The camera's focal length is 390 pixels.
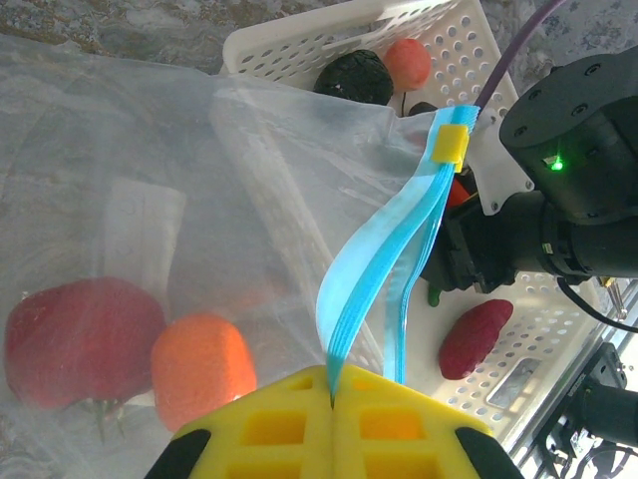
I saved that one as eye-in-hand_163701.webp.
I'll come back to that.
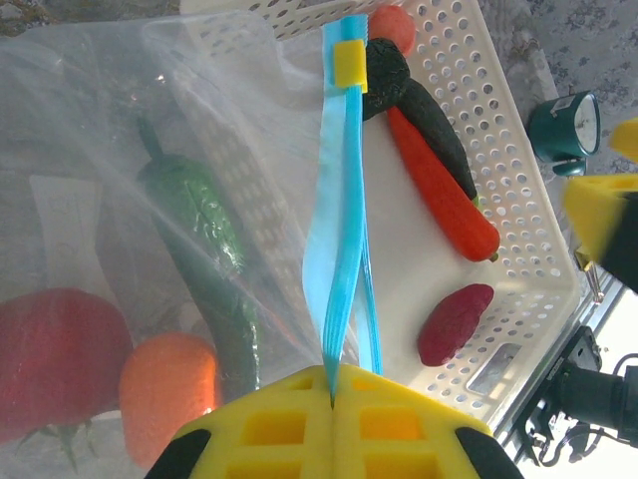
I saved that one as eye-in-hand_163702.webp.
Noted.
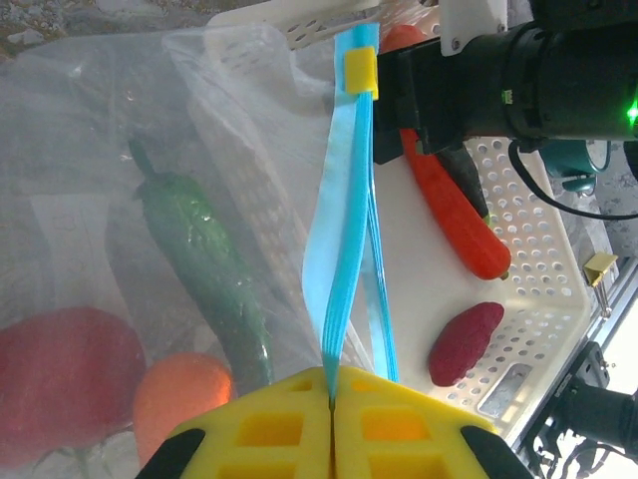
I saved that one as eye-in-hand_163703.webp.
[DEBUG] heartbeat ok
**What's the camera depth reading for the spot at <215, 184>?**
I'd say 271mm.

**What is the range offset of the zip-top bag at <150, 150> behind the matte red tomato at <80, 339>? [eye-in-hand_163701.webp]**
by 50mm

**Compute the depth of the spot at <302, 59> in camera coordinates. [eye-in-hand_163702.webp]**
311mm.

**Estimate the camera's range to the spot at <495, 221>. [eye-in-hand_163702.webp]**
It's 407mm away.

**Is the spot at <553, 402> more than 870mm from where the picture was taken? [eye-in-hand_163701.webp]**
no

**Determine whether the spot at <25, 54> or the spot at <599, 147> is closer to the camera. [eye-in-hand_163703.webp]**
The spot at <25, 54> is closer to the camera.

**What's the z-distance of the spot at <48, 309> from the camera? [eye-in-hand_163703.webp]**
Somewhere near 213mm.

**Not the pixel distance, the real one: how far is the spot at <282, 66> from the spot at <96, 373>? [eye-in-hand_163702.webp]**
That's roughly 241mm.

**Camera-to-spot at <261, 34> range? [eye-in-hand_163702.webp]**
About 277mm from the camera.

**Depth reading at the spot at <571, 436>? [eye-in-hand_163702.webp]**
Somewhere near 500mm.

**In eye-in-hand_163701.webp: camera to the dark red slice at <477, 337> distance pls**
That's 360mm.

